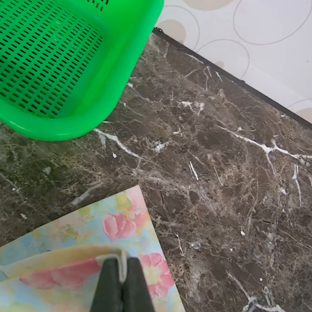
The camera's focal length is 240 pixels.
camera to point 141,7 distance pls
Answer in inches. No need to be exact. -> I'd say 11 inches.
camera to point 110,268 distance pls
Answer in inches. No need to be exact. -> I'd say 3 inches.
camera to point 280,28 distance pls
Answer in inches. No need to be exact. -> I'd say 16 inches.
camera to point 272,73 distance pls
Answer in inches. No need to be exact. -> I'd say 19 inches.
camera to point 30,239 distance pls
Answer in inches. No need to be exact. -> I'd say 9 inches.
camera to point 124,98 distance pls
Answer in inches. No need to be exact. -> I'd say 13 inches.
